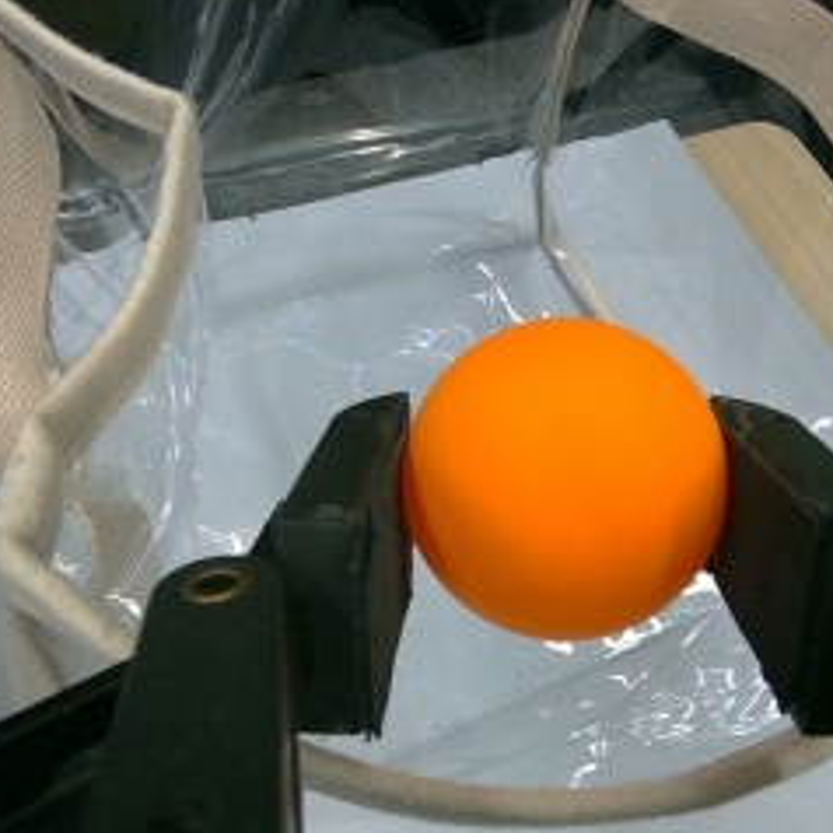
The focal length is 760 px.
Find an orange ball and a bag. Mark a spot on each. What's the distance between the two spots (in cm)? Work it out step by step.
Orange ball: at (565, 474), depth ≈ 8.1 cm
Bag: at (288, 190), depth ≈ 37.0 cm
Offset in the image plane ≈ 15.7 cm
Depth offset = 37.0 − 8.1 = 28.9 cm
Total distance = √(offset in the image plane² + depth offset²) = √(15.7² + 28.9²) = 32.9 cm
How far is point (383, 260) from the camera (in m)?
0.376
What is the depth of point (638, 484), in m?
0.082
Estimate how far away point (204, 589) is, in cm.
7.0
